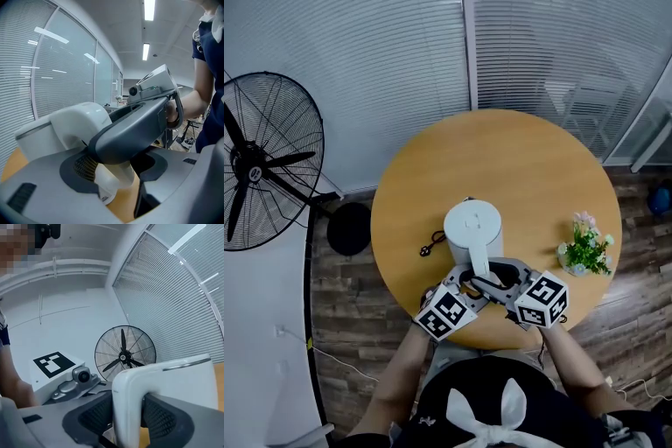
Operator: delta depth the point at (52, 331) vs the point at (74, 364)?
(1) 989 millimetres
(2) 10318 millimetres
(3) 4722 millimetres
(4) 2161 millimetres
Robot: 1
Operator: delta depth the point at (181, 341) vs the point at (105, 382)?
(1) 56 millimetres
(2) 489 millimetres
(3) 237 millimetres
(4) 115 millimetres
Robot: 2
Operator: delta depth the point at (124, 311) vs the point at (154, 354)?
(1) 492 millimetres
(2) 1014 millimetres
Robot: 1
Operator: What distance is the point at (91, 389) from the camera at?
(1) 214 millimetres
(2) 119 millimetres
Robot: 2
Operator: Any idea how far the point at (91, 389) is from the point at (105, 382)?
(1) 55 millimetres
(2) 27 millimetres
Robot: 2
Operator: Distance, the point at (74, 364) to the point at (154, 354)?
(1) 398 millimetres
(2) 869 millimetres
(3) 1897 millimetres
Robot: 2
Operator: Distance of the point at (181, 341) relative to the point at (124, 311)?
(1) 642 millimetres
(2) 927 millimetres
Robot: 2
